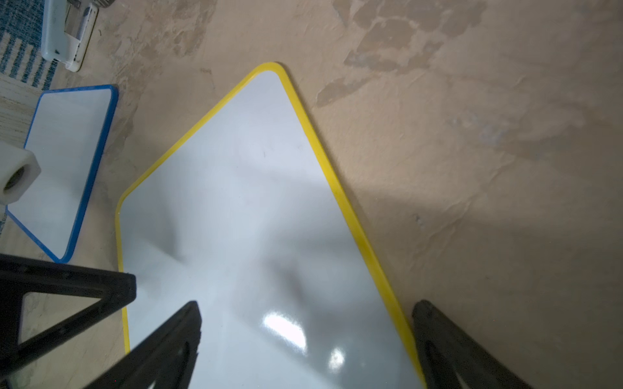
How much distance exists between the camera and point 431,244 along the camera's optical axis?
0.339 ft

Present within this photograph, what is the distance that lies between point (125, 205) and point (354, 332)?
0.810 feet

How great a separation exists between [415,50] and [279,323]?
0.165 metres

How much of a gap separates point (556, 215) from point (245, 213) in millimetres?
159

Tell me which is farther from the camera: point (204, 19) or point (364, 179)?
point (204, 19)

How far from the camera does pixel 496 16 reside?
0.348 ft

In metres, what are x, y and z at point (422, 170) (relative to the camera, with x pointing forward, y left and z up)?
(0.110, -0.057, 0.011)

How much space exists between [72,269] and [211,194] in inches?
3.31

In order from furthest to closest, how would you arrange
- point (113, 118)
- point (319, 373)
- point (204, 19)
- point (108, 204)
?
point (113, 118) > point (108, 204) > point (204, 19) > point (319, 373)

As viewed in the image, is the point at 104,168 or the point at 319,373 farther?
the point at 104,168

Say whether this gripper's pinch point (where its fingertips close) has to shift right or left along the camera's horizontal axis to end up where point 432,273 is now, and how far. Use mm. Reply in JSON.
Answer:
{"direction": "right", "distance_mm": 57}

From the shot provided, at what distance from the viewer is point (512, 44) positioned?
0.101 meters

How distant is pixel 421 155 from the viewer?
4.38 inches

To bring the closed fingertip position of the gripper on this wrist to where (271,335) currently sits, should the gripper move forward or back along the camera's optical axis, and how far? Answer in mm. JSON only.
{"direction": "forward", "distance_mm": 36}

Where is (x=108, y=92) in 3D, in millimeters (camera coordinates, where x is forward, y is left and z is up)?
(282, 258, 120)

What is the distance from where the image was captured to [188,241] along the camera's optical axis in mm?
176

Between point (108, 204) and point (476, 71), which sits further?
point (108, 204)

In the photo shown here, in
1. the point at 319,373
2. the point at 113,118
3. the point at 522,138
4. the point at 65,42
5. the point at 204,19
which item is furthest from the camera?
the point at 65,42

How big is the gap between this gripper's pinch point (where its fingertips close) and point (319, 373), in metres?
0.045

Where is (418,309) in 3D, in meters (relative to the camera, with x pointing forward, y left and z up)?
(0.094, -0.047, -0.047)

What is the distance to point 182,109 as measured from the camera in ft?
0.682

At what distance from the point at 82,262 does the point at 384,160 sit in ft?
1.100

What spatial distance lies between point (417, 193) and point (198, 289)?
0.527 ft

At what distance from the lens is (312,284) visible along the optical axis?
0.413 ft

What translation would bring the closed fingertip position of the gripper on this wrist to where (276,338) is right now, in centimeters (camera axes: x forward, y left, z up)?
(3.5, 1.9, -3.0)

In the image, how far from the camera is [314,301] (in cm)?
12.4

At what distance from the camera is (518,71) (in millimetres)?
99
